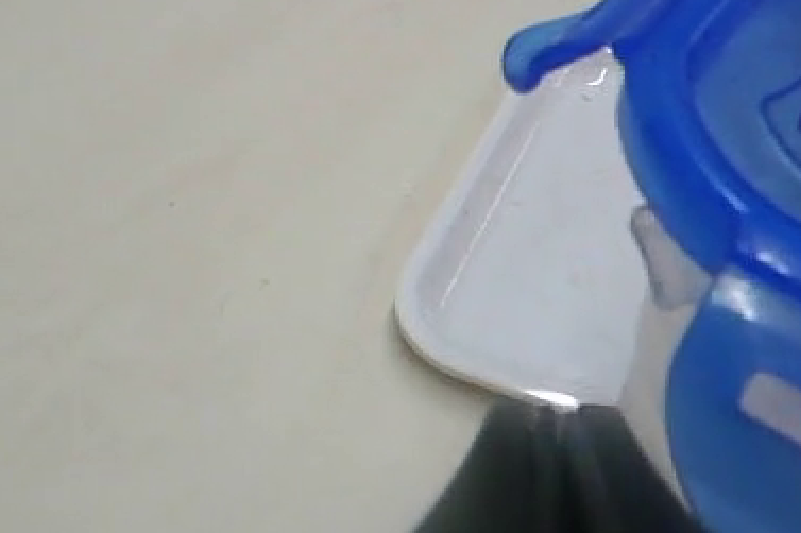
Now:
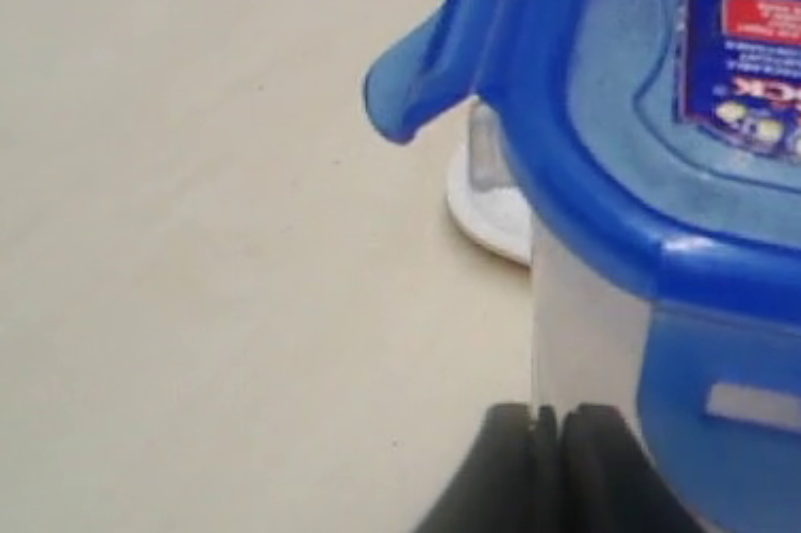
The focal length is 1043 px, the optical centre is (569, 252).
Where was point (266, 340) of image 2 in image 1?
[196, 484]
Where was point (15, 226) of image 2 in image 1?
out of view
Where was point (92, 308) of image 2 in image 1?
out of view
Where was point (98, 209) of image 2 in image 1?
out of view
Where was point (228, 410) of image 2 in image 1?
out of view
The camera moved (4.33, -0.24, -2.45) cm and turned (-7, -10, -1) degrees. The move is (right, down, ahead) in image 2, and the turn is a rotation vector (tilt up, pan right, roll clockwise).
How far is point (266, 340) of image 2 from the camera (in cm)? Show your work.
In image 1: (196, 484)
Lens distortion: small
Corrected for the turn = (196, 484) rotated by (7, 10, 1) degrees = (394, 341)
Parallax in x = 394 − 266 = 128 px
Pixels from centre = 394 − 569 = -175 px
Depth = (focal length × move right − pixels from centre × move ahead) ÷ parallax = (1043 × 4.33 − (-175) × (-2.45)) ÷ 128 = (4516.19 − 428.75) ÷ 128 = 4087.44 ÷ 128 = 31.9 cm
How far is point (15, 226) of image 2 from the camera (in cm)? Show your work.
In image 1: out of view, so can't triangulate
Estimated depth ≈ 34.0 cm
